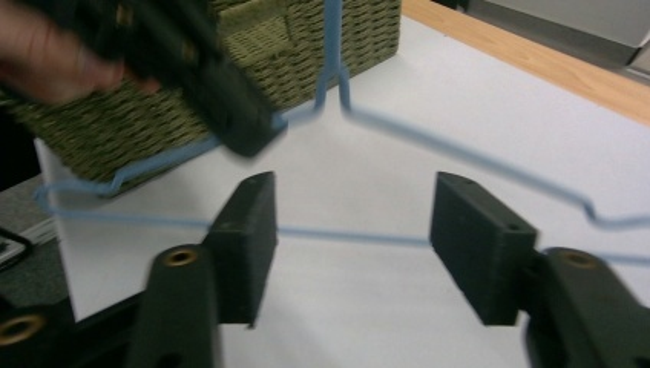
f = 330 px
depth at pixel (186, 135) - 12.6in.
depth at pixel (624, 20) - 55.6in.
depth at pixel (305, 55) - 13.7in.
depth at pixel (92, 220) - 12.0in.
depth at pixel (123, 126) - 11.2in.
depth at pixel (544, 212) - 10.7in.
